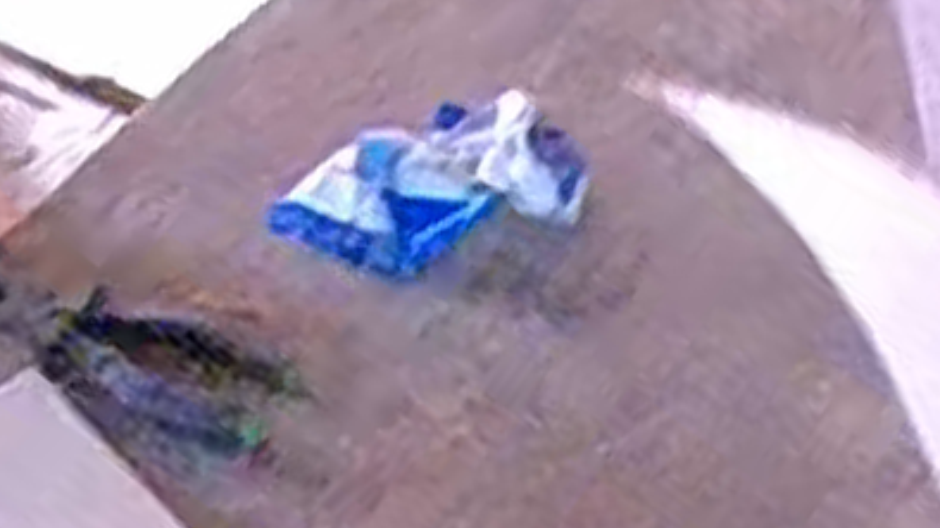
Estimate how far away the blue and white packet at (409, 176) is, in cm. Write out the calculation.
Opposite edges: (278, 238), (572, 140)
True size: about 14.1 cm
Apparent size = sqrt((572 - 278)^2 + (238 - 140)^2) = 310 px
Focal length: about 1880 px
Distance = focal length * true size / apparent size = 1880 * 14.1 / 310 = 85.5 cm
